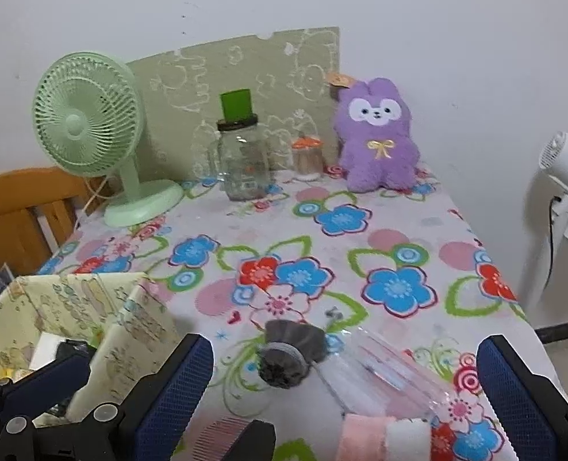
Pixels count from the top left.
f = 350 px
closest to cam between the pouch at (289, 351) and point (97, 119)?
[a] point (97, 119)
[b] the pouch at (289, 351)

b

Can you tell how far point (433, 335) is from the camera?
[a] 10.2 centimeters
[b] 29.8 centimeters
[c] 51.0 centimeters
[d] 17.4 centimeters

b

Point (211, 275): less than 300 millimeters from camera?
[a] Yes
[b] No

b

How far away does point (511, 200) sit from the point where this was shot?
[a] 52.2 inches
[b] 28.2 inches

b

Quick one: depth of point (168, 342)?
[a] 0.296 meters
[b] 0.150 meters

a

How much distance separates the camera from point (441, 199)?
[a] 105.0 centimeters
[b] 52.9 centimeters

b

